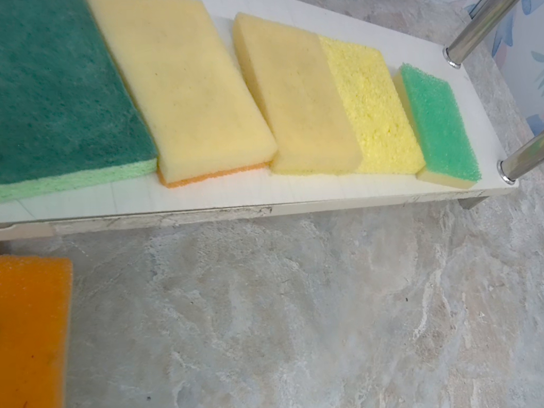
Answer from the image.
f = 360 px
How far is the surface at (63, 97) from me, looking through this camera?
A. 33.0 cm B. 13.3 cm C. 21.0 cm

C

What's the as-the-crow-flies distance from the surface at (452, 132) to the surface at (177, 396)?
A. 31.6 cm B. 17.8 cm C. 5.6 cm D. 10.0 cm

A

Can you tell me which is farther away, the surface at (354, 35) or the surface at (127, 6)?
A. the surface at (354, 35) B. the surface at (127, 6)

A

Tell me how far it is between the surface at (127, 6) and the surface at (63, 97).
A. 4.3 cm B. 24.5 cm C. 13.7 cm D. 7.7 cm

D

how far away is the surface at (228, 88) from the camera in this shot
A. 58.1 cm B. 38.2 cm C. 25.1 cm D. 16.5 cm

C

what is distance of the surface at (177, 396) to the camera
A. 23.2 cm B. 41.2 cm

A

